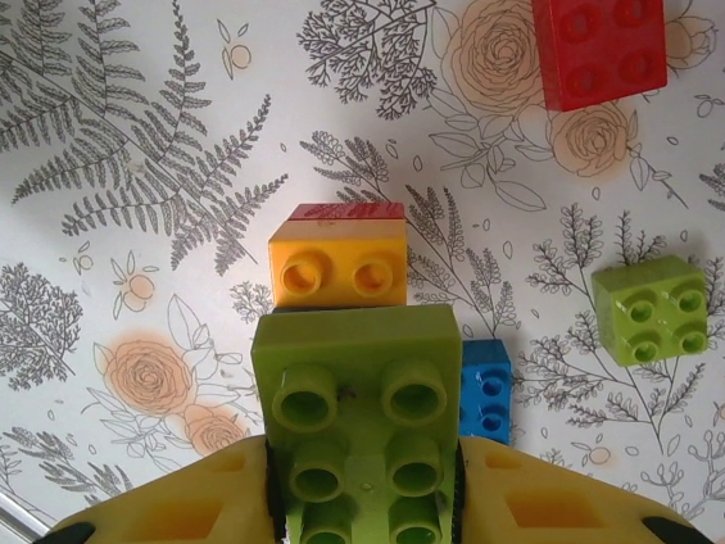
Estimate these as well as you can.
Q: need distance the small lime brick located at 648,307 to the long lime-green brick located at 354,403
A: ~13.8 centimeters
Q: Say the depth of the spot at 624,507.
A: ~6.5 centimeters
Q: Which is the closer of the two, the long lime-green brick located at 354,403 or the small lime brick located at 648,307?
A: the long lime-green brick
